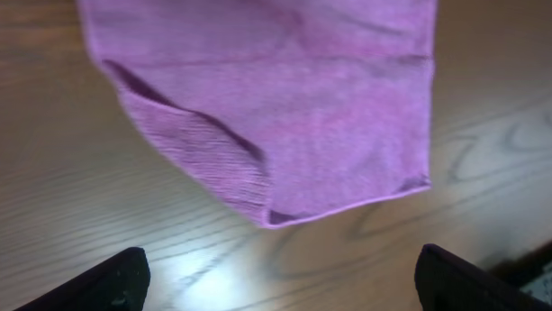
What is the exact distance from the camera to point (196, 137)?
238mm

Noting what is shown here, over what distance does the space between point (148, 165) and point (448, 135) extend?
313 mm

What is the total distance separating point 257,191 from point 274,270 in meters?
0.083

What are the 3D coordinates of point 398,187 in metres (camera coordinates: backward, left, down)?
(-0.315, -0.133, 0.035)

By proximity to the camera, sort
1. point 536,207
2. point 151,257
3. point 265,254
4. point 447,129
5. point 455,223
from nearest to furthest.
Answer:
point 151,257
point 265,254
point 447,129
point 455,223
point 536,207

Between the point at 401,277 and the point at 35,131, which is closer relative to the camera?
the point at 35,131

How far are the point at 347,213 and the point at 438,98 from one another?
0.159 meters

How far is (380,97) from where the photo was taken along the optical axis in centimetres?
28.8

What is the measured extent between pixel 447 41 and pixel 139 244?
0.358m

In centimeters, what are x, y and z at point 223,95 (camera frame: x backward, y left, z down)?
(-24.1, 4.3, -5.0)

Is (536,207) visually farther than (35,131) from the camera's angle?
Yes

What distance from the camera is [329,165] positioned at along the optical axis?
284 millimetres

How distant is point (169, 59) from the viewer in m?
0.224

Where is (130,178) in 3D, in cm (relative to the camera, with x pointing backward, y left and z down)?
(-22.8, 11.4, 1.8)

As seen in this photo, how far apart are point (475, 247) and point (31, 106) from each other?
1.586 feet

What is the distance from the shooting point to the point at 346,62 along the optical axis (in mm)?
270

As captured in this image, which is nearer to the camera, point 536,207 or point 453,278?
point 453,278

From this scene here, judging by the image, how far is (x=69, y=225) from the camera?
0.220m

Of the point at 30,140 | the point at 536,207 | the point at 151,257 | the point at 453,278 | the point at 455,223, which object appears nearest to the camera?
the point at 453,278

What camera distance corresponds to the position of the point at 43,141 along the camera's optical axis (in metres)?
0.206

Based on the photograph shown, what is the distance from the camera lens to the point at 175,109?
8.83 inches

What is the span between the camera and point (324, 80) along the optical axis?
0.876ft

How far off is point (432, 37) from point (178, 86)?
0.256 meters
